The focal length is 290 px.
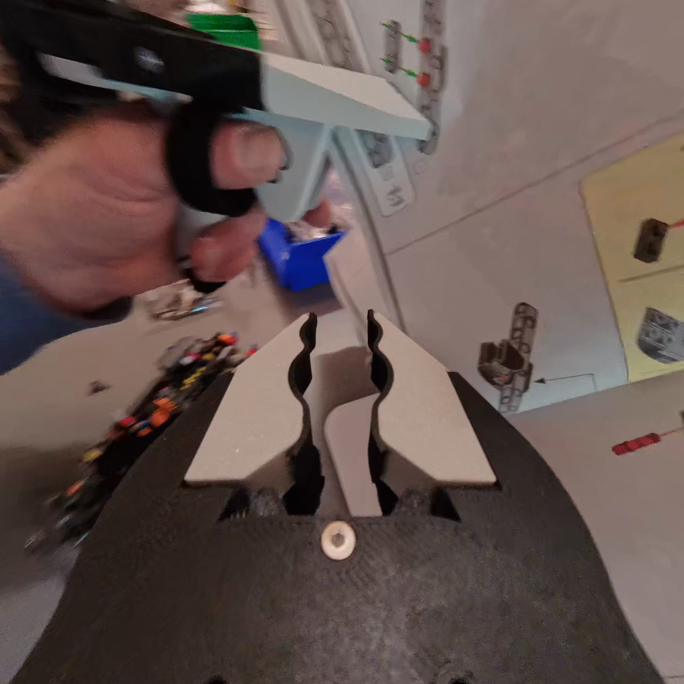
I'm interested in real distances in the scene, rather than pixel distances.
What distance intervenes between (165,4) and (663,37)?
228.0 cm

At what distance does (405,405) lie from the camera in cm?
8.1

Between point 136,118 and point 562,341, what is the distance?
181 mm

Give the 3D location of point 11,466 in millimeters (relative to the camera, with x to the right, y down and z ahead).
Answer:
(-332, 125, 288)

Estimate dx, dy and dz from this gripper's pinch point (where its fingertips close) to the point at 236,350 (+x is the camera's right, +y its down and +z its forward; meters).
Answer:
(-0.139, 0.025, 0.223)

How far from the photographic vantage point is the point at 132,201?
127mm

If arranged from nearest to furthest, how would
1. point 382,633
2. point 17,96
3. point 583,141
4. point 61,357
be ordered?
point 382,633, point 583,141, point 61,357, point 17,96

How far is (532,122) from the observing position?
91 mm

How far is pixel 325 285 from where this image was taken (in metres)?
0.442

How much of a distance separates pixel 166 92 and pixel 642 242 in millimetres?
167

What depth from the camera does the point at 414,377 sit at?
9.1 cm

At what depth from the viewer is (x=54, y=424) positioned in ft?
1.019

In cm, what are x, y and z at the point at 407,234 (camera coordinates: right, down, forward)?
(2.8, -4.6, 12.4)

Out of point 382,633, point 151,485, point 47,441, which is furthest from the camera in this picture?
point 47,441

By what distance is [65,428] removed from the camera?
0.310m

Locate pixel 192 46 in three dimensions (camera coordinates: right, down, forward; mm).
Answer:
(-47, -93, 90)

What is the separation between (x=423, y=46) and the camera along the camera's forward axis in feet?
0.341

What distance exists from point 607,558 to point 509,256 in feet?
0.433

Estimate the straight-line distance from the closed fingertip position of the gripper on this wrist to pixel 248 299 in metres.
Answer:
0.301

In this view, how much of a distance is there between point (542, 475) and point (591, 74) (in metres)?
0.108

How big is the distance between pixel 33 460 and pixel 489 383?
42.6cm

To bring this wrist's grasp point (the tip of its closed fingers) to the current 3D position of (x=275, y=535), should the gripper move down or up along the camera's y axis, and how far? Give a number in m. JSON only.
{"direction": "down", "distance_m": 0.048}

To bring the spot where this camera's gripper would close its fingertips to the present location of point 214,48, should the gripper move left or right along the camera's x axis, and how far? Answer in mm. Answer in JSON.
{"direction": "left", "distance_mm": 41}

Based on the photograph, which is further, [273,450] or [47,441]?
[47,441]

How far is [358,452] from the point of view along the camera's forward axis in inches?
12.78

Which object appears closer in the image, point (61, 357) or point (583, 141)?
point (583, 141)
